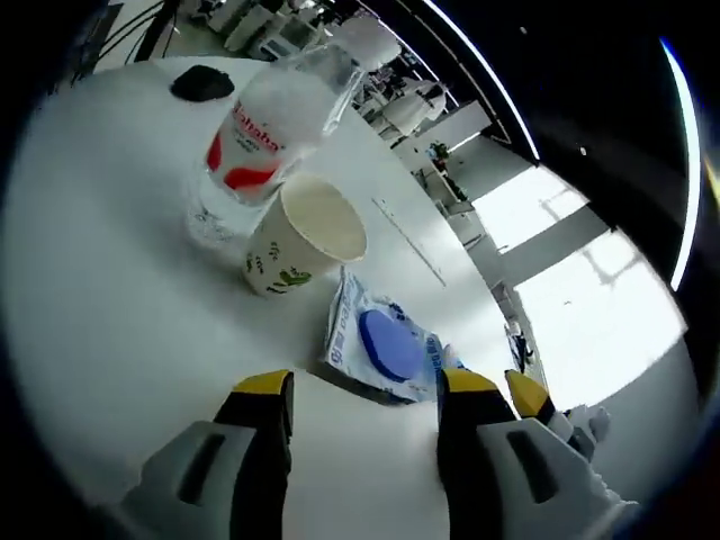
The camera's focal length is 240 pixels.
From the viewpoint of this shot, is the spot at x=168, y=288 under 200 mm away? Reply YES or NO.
YES
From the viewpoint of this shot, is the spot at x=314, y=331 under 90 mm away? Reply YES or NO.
NO
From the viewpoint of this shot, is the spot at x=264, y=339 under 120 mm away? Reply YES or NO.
NO
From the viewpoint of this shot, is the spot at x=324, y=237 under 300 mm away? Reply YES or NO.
YES
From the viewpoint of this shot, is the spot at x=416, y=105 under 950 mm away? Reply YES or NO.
NO
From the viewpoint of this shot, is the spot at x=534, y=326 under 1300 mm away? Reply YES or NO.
NO
